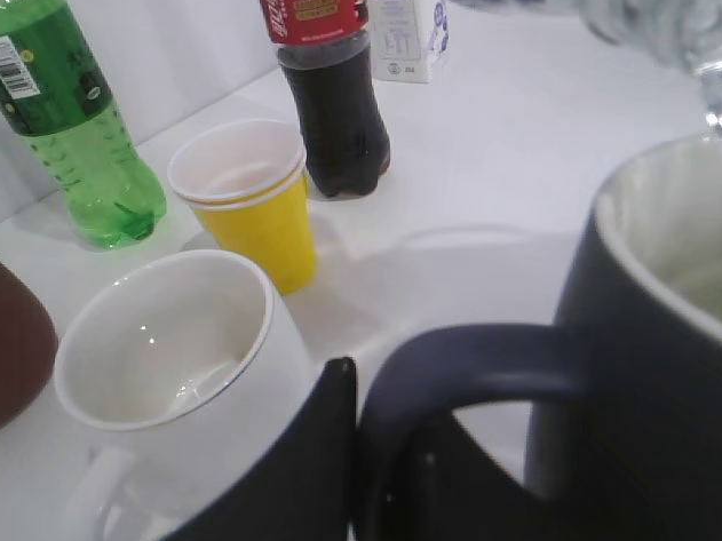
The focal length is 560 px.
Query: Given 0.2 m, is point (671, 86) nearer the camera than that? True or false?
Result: False
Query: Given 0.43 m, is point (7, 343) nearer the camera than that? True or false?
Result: True
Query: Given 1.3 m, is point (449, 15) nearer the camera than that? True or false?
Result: True
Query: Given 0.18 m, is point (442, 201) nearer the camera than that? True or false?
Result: False
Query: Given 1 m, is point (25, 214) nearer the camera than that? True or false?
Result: True
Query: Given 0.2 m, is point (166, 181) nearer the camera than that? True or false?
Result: False
